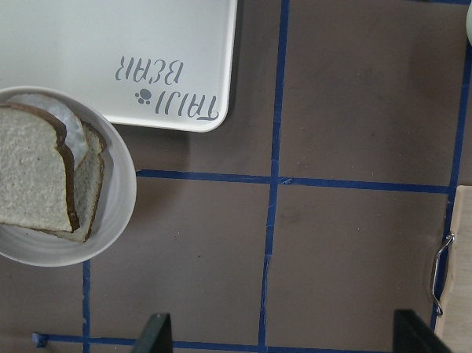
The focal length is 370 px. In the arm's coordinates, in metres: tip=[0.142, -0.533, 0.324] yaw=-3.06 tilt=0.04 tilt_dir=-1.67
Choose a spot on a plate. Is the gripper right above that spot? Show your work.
Plate: at (118, 204)
Where the gripper would land: (261, 214)
Offset right in the image: about -0.172 m
Offset up in the image: about 0.023 m
Image right, in the arm's axes = (cos(yaw), sin(yaw)) = (cos(-3.06), sin(-3.06)) = (-0.997, -0.082)
Image up, in the arm's axes = (-sin(yaw), cos(yaw)) = (0.082, -0.997)
Move = offset right * image right + offset up * image up = -0.172 * (-0.997, -0.082) + 0.023 * (0.082, -0.997) = (0.173, -0.009) m
Goal = tip + move = (0.142, -0.533) + (0.173, -0.009) = (0.315, -0.542) m
Length of the move = sqrt(0.173^2 + (-0.009)^2) = 0.173 m
Lined up (within 0.02 m)? 0.173 >= 0.02, so no
